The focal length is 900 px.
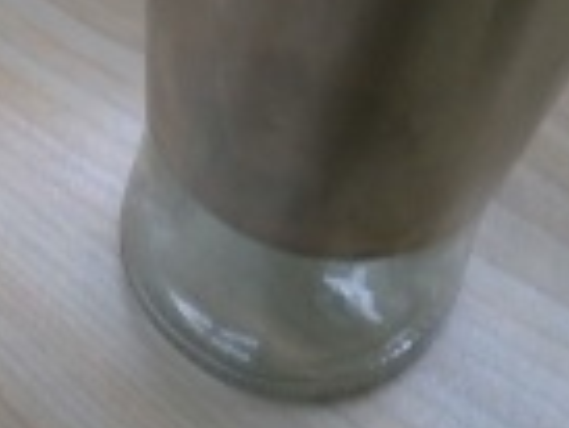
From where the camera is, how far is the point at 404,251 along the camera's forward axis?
12.4cm

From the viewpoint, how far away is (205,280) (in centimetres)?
16.2

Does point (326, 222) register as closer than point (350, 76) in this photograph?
No

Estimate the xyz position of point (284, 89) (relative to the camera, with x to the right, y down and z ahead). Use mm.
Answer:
(0, -13, 99)

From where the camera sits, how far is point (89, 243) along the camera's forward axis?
0.170 metres

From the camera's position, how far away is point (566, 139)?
198 millimetres

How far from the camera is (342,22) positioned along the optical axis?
8.9cm

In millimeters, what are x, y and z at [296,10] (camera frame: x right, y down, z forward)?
(1, -20, 89)

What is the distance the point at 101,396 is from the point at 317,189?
6.7cm

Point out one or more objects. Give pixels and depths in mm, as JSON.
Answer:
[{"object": "bottle", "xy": [346, 68], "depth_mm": 93}]

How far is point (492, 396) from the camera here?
0.166 m

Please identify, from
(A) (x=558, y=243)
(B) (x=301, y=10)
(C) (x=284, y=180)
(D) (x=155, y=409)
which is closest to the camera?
(B) (x=301, y=10)

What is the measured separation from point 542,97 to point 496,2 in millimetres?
23

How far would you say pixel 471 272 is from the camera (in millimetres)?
179

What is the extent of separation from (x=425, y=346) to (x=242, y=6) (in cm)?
9.4

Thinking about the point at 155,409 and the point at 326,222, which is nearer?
the point at 326,222

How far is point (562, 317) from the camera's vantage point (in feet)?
0.580

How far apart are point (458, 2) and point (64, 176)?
4.30 inches
